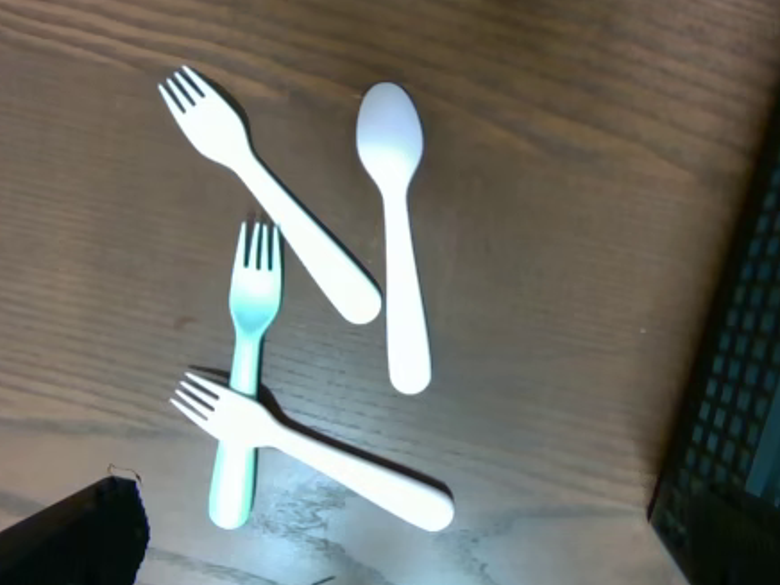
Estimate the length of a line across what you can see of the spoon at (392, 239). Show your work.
True size ≈ 15.9 cm
Edge pixels: (387, 82), (398, 388)
Apparent size = √((398 - 387)² + (388 - 82)²) = 306 px
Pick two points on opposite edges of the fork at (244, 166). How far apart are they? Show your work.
True size ≈ 16.0 cm
Edge pixels: (173, 76), (368, 321)
Apparent size = √((368 - 173)² + (321 - 76)²) = 313 px
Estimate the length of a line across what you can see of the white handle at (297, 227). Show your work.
True size ≈ 10.4 cm
Edge pixels: (243, 161), (372, 317)
Apparent size = √((372 - 243)² + (317 - 161)²) = 202 px
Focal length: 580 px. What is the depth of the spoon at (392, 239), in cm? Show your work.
Distance from the camera = focal length × true size / apparent size = 580 × 15.9 / 306 = 30.1 cm
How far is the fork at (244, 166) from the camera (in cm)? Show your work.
Distance from the camera = focal length × true size / apparent size = 580 × 16.0 / 313 = 29.6 cm
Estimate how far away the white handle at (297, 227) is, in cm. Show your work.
Distance from the camera = focal length × true size / apparent size = 580 × 10.4 / 202 = 29.9 cm
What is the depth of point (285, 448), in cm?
30.8
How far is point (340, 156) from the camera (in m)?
0.302
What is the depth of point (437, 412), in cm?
31.3
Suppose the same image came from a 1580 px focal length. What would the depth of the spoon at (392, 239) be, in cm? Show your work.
Distance from the camera = focal length × true size / apparent size = 1580 × 15.9 / 306 = 82.1 cm
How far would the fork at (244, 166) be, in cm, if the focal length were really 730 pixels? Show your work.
Distance from the camera = focal length × true size / apparent size = 730 × 16.0 / 313 = 37.3 cm
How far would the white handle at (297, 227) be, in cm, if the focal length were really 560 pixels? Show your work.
Distance from the camera = focal length × true size / apparent size = 560 × 10.4 / 202 = 28.8 cm
